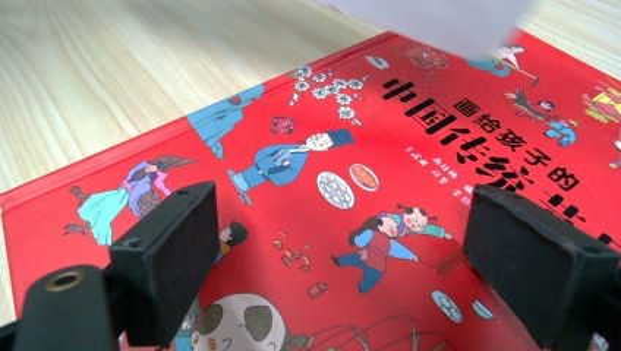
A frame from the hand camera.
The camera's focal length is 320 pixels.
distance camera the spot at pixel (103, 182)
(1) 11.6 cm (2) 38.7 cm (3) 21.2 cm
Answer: (1)
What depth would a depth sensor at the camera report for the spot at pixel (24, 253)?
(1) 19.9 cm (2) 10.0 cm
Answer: (2)
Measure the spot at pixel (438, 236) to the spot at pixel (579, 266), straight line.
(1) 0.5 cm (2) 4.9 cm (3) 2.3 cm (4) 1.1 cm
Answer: (2)
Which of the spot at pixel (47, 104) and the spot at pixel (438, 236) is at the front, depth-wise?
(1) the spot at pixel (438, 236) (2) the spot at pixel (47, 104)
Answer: (1)
